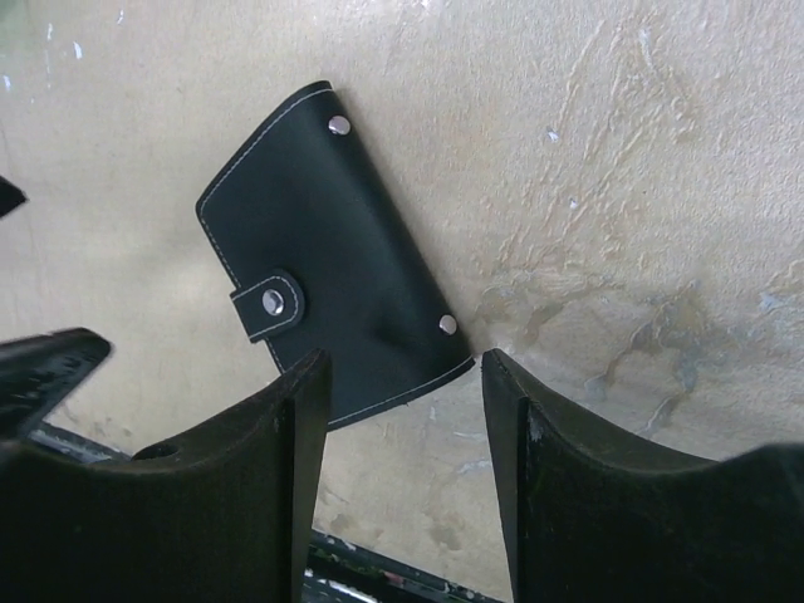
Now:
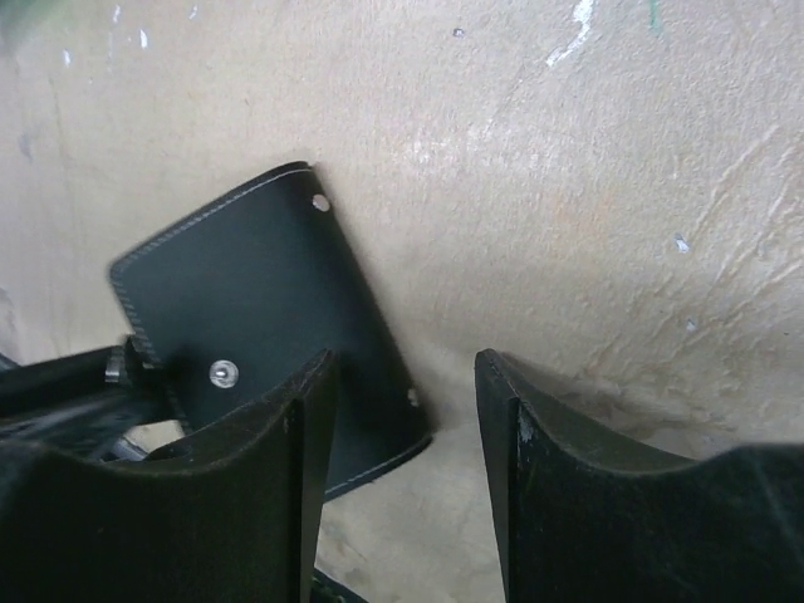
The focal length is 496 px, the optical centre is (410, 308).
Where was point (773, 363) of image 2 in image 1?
[640, 220]
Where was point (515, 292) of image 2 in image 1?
[431, 209]
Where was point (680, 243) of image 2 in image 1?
[551, 134]
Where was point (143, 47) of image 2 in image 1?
[78, 57]
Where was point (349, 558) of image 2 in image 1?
[333, 506]
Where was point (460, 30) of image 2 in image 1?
out of view
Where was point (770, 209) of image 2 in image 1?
[611, 89]
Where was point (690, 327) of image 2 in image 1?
[572, 205]
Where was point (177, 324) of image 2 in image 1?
moved
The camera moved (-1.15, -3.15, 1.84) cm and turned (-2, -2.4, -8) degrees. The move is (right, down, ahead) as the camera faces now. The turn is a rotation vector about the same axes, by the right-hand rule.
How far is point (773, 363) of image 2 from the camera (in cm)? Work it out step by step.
In image 1: (640, 220)
Lens distortion: small
Without the rotation = (640, 220) rotated by (2, 2.4, 8) degrees = (679, 235)
Parallax in y = 235 - 363 = -128 px
Pixels from centre = 235 - 308 = -73 px
Depth = (focal length × move down - pixels from centre × move ahead) / parallax = (496 × (-3.15) - (-73) × 1.84) / (-128) = (-1562.4 - (-134.32)) / (-128) = -1428.08 / (-128) = 11.2 cm
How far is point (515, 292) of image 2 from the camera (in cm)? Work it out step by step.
In image 1: (431, 209)
Lens distortion: small
Without the rotation = (431, 209) rotated by (2, 2.4, 8) degrees = (467, 196)
Parallax in y = 196 - 292 = -96 px
Pixels from centre = 196 - 308 = -112 px
Depth = (focal length × move down - pixels from centre × move ahead) / parallax = (496 × (-3.15) - (-112) × 1.84) / (-96) = (-1562.4 - (-206.08)) / (-96) = -1356.32 / (-96) = 14.1 cm
